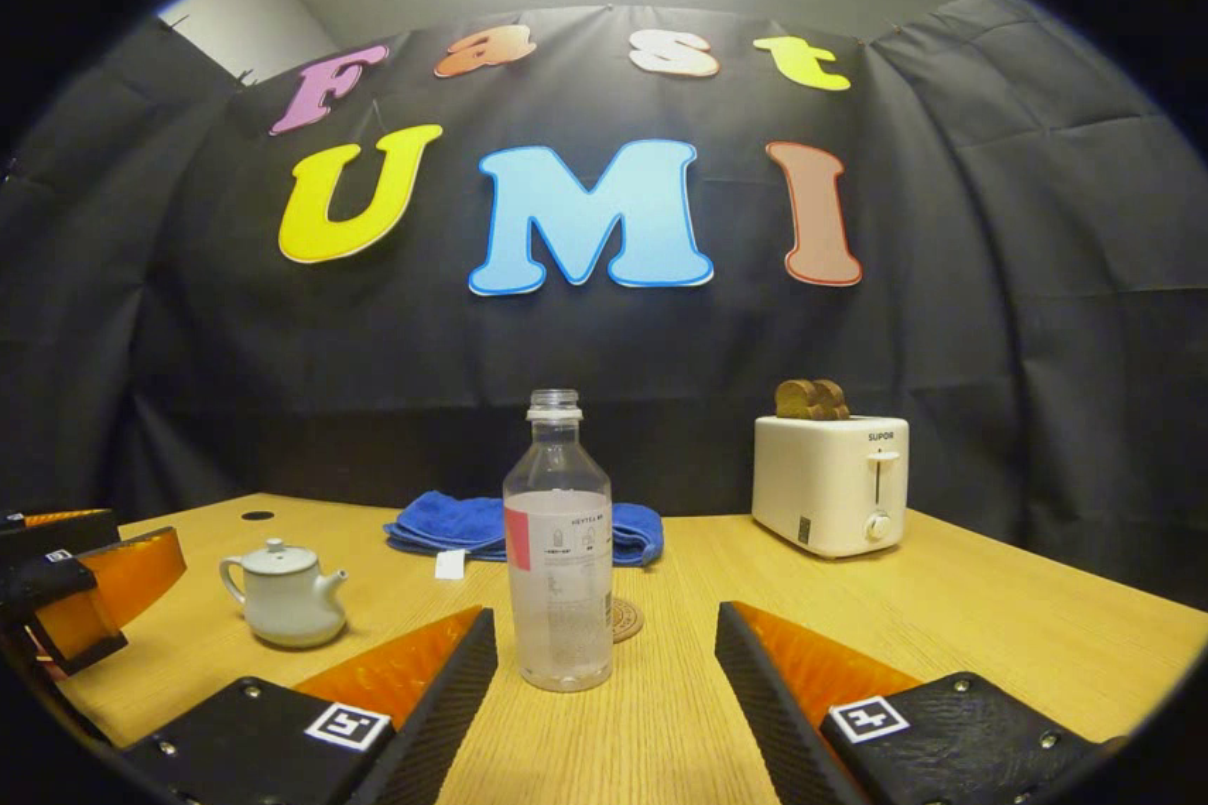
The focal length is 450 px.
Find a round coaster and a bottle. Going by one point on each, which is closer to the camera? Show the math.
Round coaster: at (626, 617), depth ~ 30.9 cm
Bottle: at (557, 487), depth ~ 21.1 cm
Compare the depths: 21.1 < 30.9
Closer to the camera: bottle
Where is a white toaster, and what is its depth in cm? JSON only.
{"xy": [832, 462], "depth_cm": 39.2}
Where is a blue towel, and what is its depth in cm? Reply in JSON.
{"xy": [444, 523], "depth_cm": 49.9}
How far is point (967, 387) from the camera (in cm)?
57.6
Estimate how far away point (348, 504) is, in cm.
64.3
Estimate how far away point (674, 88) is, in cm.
59.6
